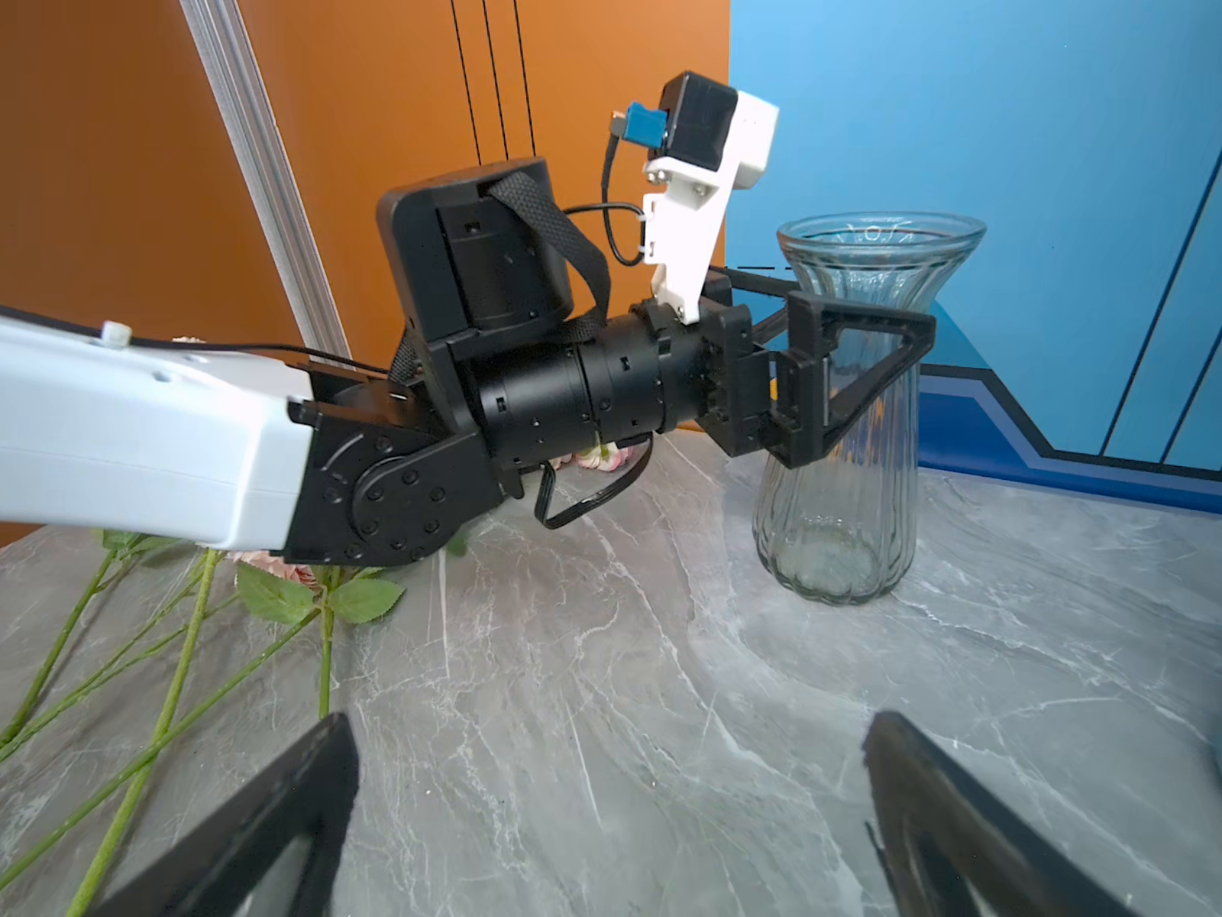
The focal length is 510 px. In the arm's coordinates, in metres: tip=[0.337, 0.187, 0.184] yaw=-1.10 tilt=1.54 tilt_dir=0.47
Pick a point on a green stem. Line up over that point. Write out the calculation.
Green stem: at (151, 753)
Spot straight below the gripper: below the picture
Offset right in the picture: about -0.260 m
Offset up in the picture: about 0.113 m
Picture right, in the arm's axes = (cos(yaw), sin(yaw)) = (cos(-1.10), sin(-1.10)) = (0.454, -0.891)
Picture up, in the arm's axes = (-sin(yaw), cos(yaw)) = (0.891, 0.454)
Move = offset right * picture right + offset up * picture up = -0.260 * (0.454, -0.891) + 0.113 * (0.891, 0.454) = (-0.017, 0.283) m
Target = tip + move = (0.337, 0.187) + (-0.017, 0.283) = (0.320, 0.470) m
Length of the move = sqrt((-0.017)^2 + 0.283^2) = 0.284 m
Already lined up (within 0.02 m)? 0.284 >= 0.02, so no
